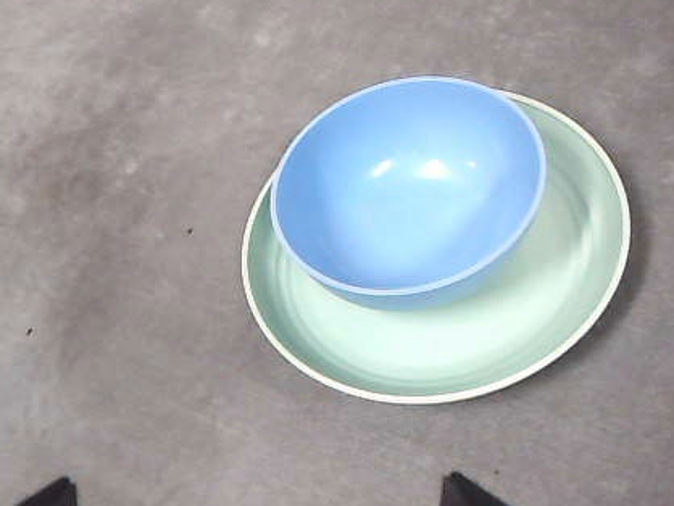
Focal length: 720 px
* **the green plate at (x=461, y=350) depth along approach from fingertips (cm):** 23.8
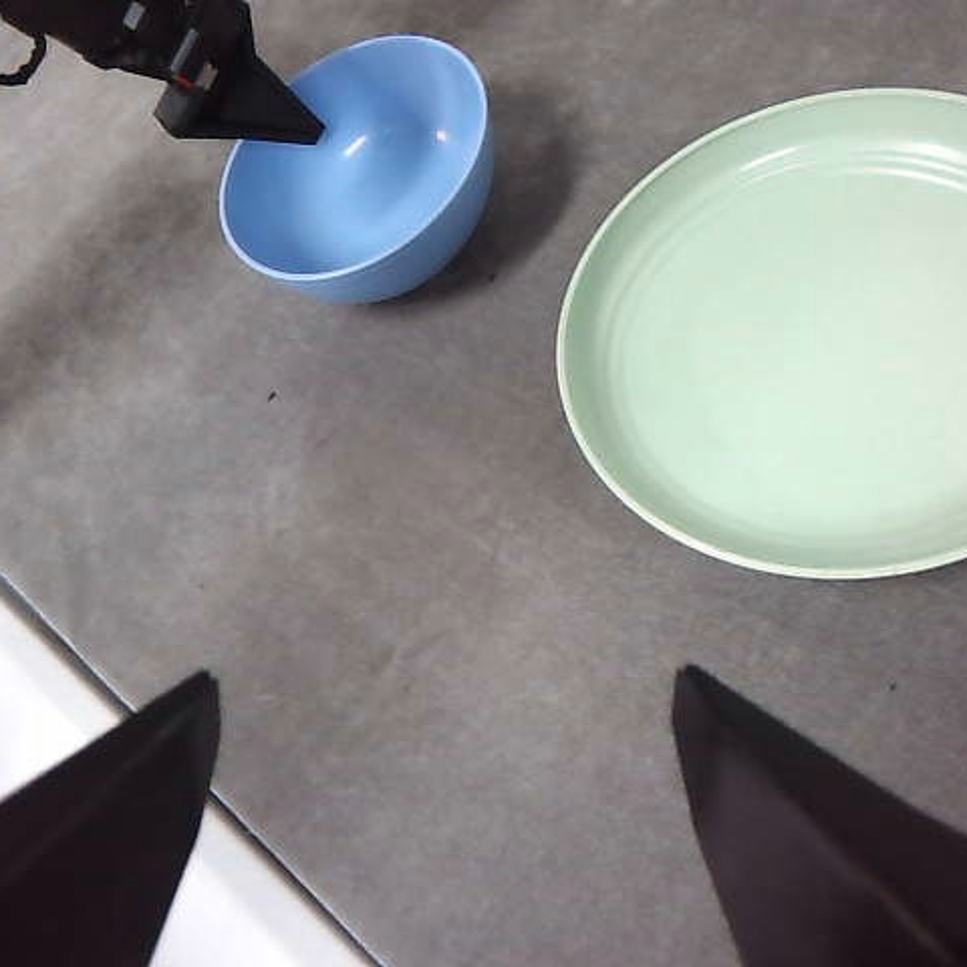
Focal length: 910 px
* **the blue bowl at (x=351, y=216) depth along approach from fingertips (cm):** 37.4
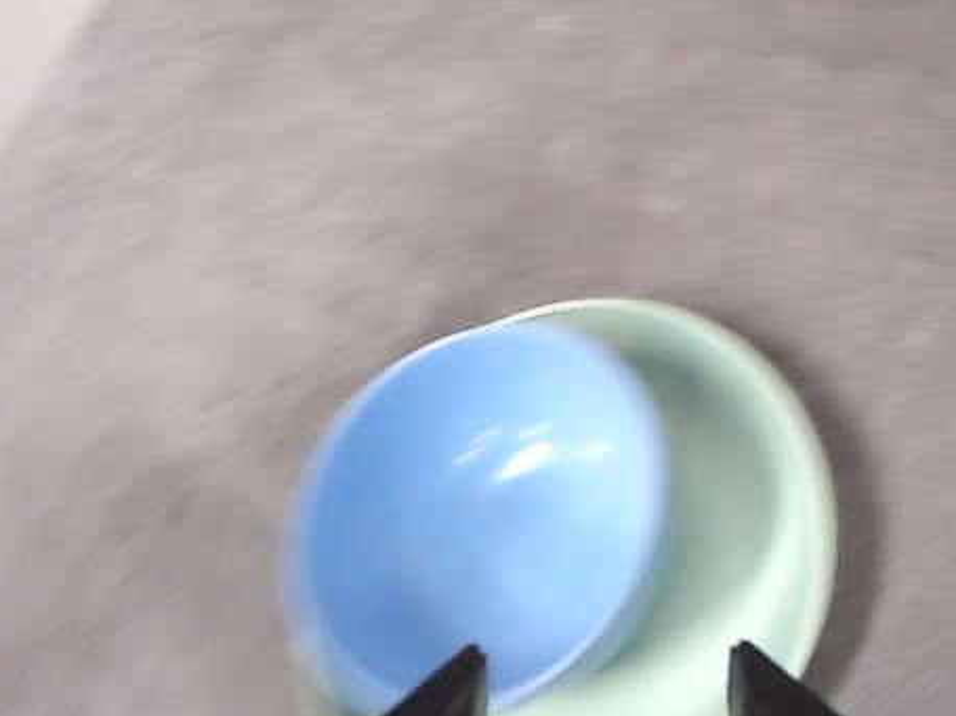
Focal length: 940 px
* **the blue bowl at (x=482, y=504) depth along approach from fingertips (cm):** 22.2
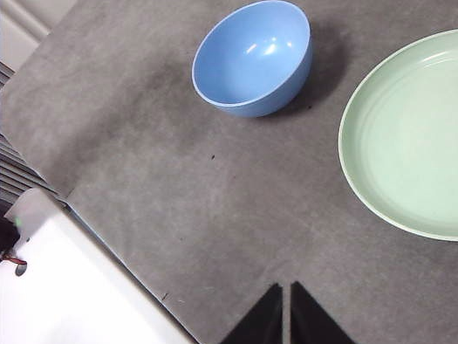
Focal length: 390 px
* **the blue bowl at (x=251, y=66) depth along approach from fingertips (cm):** 38.6
